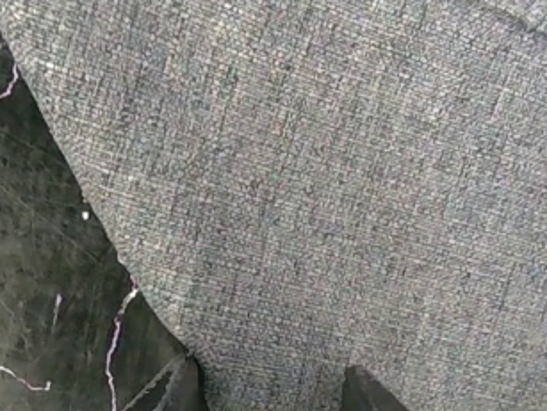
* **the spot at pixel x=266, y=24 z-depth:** 14.4 centimeters
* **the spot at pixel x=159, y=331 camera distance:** 14.8 centimeters
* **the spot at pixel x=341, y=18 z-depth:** 14.8 centimeters
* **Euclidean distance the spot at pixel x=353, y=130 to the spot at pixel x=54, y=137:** 6.2 centimeters
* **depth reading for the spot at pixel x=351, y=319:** 15.3 centimeters
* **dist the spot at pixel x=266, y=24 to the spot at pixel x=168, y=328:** 6.5 centimeters
